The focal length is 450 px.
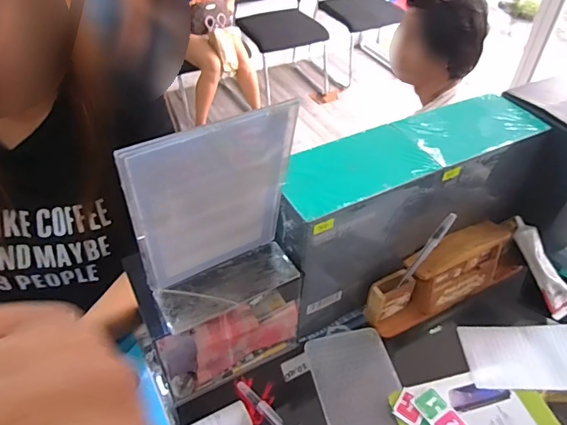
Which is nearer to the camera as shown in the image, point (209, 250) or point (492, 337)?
point (209, 250)

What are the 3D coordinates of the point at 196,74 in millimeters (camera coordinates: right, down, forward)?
(-460, -726, 2376)

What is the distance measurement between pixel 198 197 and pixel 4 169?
1.195 feet

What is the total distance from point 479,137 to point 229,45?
2.055 m

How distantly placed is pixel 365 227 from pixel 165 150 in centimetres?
24.1

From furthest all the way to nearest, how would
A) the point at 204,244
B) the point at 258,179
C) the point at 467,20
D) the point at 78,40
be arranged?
the point at 467,20
the point at 78,40
the point at 204,244
the point at 258,179

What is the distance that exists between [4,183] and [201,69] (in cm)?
190.9

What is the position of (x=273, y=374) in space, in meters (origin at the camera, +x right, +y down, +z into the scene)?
(-0.013, 0.205, 0.567)

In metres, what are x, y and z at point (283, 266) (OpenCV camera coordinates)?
(0.000, 0.053, 0.436)

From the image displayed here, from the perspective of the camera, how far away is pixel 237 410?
438 mm

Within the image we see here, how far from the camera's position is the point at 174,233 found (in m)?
0.354

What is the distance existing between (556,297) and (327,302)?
290 millimetres

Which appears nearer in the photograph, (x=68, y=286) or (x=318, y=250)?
(x=318, y=250)

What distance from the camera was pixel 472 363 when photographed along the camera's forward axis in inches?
20.18

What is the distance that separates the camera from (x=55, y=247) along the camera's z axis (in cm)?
60.3

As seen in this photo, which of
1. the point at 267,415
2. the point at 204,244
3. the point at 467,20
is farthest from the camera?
the point at 467,20

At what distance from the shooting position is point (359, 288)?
21.06 inches

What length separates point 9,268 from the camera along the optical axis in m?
0.592

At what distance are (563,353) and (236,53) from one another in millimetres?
2197

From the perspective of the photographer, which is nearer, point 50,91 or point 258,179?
point 258,179

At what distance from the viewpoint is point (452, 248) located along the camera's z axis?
1.731ft

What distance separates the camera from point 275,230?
1.474ft

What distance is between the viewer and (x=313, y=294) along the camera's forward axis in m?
0.486
